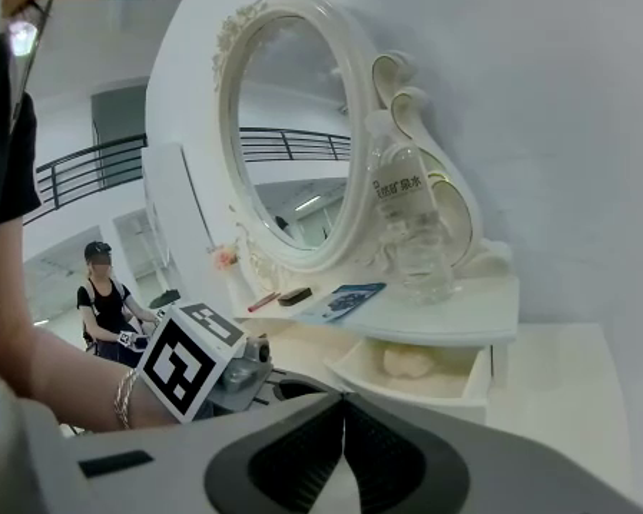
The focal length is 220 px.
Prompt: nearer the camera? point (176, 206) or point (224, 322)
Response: point (224, 322)

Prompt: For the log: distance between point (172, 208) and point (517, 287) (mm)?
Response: 1522

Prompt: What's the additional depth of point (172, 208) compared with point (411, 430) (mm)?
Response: 1122

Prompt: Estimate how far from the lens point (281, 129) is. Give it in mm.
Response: 4040

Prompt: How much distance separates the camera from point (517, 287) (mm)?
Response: 188

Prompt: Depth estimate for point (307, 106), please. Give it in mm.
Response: 3743

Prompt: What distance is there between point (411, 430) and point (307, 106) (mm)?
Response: 4684

